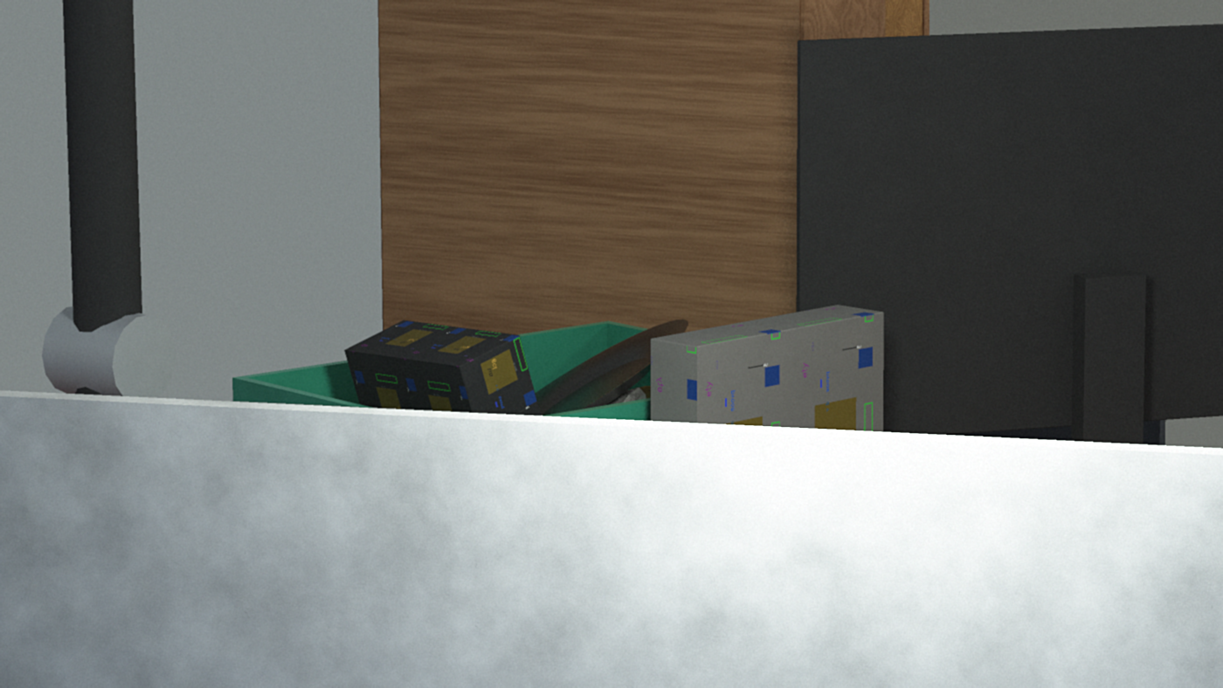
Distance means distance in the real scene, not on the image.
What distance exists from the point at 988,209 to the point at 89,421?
2.973ft

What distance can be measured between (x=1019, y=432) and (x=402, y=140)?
1.11 meters

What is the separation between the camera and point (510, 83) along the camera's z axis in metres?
3.92

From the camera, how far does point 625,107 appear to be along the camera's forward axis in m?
3.87

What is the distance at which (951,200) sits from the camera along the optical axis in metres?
3.57

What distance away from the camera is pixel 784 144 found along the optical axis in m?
3.80

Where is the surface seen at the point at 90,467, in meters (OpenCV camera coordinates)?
(-0.367, 0.087, 3.016)

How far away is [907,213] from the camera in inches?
140.18

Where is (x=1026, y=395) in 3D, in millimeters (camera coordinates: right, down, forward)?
(351, 43, 3621)

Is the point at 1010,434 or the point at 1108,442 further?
the point at 1010,434

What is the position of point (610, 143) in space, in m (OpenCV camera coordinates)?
(-0.001, -0.182, 3.879)

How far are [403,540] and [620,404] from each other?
429 mm

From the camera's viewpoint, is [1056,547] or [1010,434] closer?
[1056,547]

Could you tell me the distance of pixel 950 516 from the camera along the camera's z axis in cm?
285.9

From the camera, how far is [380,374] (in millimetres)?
3447

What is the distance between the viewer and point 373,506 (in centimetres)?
296.5

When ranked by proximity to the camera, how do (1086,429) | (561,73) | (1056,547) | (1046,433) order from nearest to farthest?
(1056,547) → (1086,429) → (561,73) → (1046,433)

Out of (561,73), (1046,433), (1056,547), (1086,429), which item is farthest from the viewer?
(1046,433)

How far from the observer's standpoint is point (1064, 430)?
15.806 feet

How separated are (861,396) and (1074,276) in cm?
27.4

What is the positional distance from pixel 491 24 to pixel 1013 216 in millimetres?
584

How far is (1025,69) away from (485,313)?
642mm
